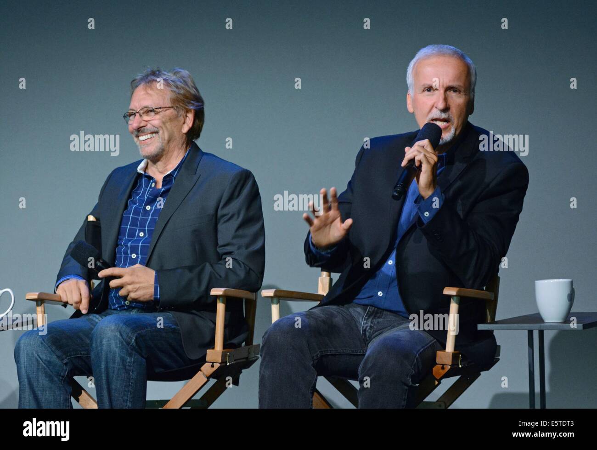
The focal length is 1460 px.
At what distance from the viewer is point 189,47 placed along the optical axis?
7477 millimetres

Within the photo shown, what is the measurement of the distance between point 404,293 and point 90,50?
330cm

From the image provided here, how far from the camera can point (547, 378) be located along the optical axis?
691 cm

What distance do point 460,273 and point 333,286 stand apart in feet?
2.03

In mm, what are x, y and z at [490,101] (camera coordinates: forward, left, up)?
(7012, -922, 591)

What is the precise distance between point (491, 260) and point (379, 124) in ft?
8.13

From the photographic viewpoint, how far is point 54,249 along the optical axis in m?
7.61

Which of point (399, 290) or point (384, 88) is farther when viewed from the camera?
point (384, 88)

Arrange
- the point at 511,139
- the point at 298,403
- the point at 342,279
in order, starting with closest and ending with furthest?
1. the point at 298,403
2. the point at 342,279
3. the point at 511,139

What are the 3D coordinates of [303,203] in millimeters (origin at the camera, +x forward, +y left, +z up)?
(7305, -24, 108)

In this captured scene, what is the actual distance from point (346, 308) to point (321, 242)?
1.02ft

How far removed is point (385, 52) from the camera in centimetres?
720

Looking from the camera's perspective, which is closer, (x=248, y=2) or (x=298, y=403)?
(x=298, y=403)

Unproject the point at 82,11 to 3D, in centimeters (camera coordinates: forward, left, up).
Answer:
(765, 113, 112)

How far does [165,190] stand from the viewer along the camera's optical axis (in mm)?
5758

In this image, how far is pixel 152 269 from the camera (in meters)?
5.37

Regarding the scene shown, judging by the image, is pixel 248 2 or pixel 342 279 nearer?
pixel 342 279

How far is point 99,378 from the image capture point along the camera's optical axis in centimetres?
474

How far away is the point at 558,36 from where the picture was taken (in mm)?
6945

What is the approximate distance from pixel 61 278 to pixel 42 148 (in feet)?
6.99

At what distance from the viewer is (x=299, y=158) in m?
7.31

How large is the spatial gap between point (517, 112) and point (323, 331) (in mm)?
2638

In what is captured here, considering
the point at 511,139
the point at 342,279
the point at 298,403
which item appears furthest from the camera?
the point at 511,139
